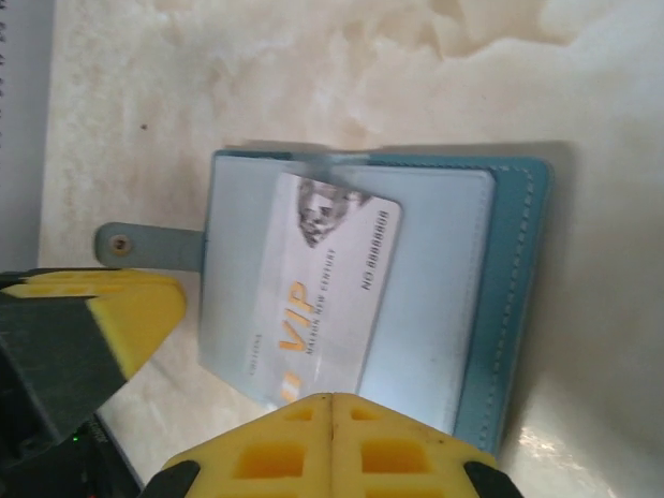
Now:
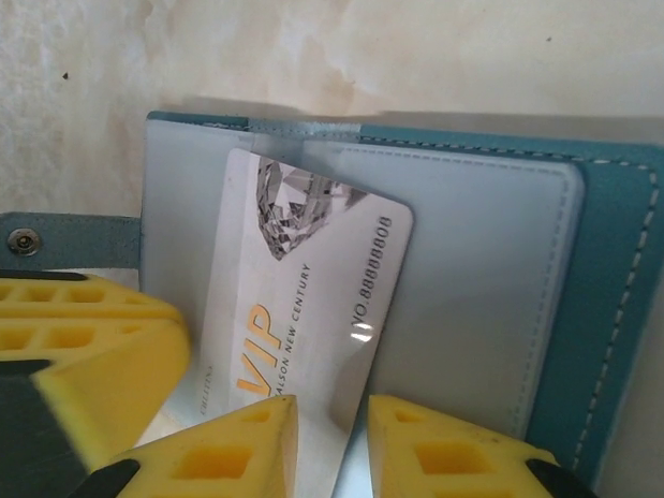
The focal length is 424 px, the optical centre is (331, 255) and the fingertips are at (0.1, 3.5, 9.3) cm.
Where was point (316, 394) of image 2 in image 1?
[337, 343]
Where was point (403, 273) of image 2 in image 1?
[397, 249]
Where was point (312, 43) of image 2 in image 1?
[337, 101]
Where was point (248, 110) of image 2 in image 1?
[291, 147]
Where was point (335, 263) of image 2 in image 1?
[351, 246]
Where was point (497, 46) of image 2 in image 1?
[455, 102]
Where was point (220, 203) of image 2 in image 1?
[270, 210]
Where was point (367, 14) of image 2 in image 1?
[373, 82]
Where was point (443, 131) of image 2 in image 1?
[421, 155]
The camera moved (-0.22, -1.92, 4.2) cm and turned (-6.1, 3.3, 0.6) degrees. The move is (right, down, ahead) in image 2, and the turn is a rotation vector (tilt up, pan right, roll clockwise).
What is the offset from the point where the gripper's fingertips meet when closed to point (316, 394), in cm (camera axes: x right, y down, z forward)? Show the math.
Match in image 1: (337, 343)
Lens distortion: small
Without the rotation = (337, 343) rotated by (6.1, -3.3, -0.6) degrees = (313, 297)
Shift in y = 297 - 394 = -97 px
Pixels from centre = 297 - 255 = 42 px
Depth = (focal length * move down - pixels from centre * move ahead) / shift = (424 * (-1.92) - 42 * 4.2) / (-97) = (-814.08 - 176.4) / (-97) = -990.48 / (-97) = 10.2 cm
Right of the camera = (x - centre x) * depth / focal length = (316 - 331) * 10.2 / 424 = -0.4 cm
Down from the camera = (y - centre y) * depth / focal length = (394 - 255) * 10.2 / 424 = 3.3 cm
Offset = (right, down, depth) - fingertips = (-0.4, 3.3, 10.2) - (0.1, 3.5, 9.3) = (-0.5, -0.2, 0.9) cm
Would closing now pinch that exact spot? maybe
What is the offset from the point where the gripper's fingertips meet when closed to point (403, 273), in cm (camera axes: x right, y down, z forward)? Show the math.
Match in image 1: (397, 249)
Lens distortion: small
Without the rotation = (397, 249) rotated by (6.1, -3.3, -0.6) degrees = (372, 203)
Shift in y = 203 - 273 = -70 px
Pixels from centre = 203 - 255 = -52 px
Depth = (focal length * move down - pixels from centre * move ahead) / shift = (424 * (-1.92) - (-52) * 4.2) / (-70) = (-814.08 - (-218.4)) / (-70) = -595.68 / (-70) = 8.5 cm
Right of the camera = (x - centre x) * depth / focal length = (403 - 331) * 8.5 / 424 = 1.4 cm
Down from the camera = (y - centre y) * depth / focal length = (273 - 255) * 8.5 / 424 = 0.4 cm
Offset = (right, down, depth) - fingertips = (1.4, 0.4, 8.5) - (0.1, 3.5, 9.3) = (1.3, -3.1, -0.8) cm
Would closing now pinch that exact spot? no
